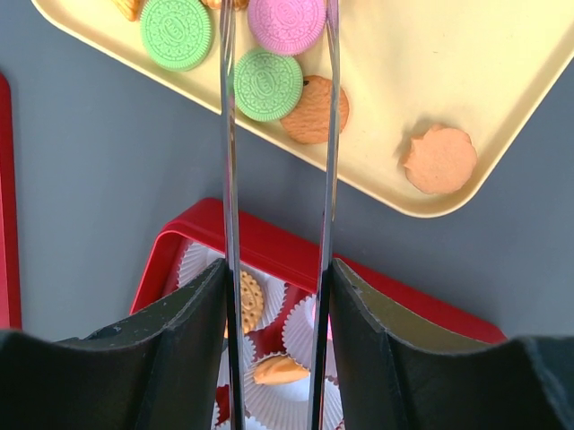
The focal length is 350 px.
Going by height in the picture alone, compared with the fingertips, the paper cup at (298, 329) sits lower.
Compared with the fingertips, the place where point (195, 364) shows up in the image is lower.
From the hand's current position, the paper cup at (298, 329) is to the right.
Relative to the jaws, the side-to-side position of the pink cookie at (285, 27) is 0.3 cm to the right.
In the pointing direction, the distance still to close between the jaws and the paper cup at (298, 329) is 1.7 cm.
